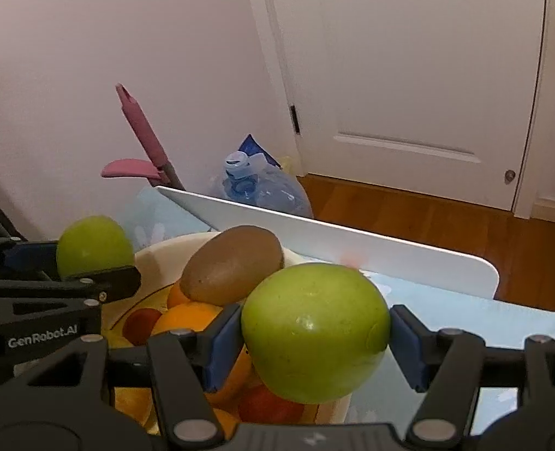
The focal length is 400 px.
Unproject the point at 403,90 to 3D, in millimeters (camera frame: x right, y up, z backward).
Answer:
(357, 390, -1086)

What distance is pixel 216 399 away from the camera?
7.68 inches

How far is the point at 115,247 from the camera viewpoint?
0.227 m

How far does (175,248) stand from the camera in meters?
0.290

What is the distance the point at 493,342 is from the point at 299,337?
0.163 metres

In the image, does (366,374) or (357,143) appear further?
(357,143)

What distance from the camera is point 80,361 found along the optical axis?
8.3 centimetres

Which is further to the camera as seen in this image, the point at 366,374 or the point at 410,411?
the point at 410,411

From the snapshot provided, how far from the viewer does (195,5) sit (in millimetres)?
908

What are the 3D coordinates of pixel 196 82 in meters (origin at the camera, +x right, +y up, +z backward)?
(-0.215, 0.367, -0.996)

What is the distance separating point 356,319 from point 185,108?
3.176 ft

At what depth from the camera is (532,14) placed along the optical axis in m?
0.730

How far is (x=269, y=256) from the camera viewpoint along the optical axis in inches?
9.24

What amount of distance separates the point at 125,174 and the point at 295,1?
0.807 m

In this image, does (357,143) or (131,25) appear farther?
(357,143)

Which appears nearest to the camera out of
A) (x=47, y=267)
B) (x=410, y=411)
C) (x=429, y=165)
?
(x=410, y=411)

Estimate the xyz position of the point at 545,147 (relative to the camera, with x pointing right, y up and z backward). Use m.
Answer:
(0.764, 0.224, -0.965)

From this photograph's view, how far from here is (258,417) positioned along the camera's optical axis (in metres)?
0.191

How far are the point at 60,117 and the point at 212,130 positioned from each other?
48.4cm

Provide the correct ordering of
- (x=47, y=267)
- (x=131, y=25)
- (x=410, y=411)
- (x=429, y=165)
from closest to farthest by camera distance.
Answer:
(x=410, y=411) < (x=47, y=267) < (x=131, y=25) < (x=429, y=165)

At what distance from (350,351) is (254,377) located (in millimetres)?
108

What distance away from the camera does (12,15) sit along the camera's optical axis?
1.718 ft

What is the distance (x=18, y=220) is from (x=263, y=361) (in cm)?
71.1
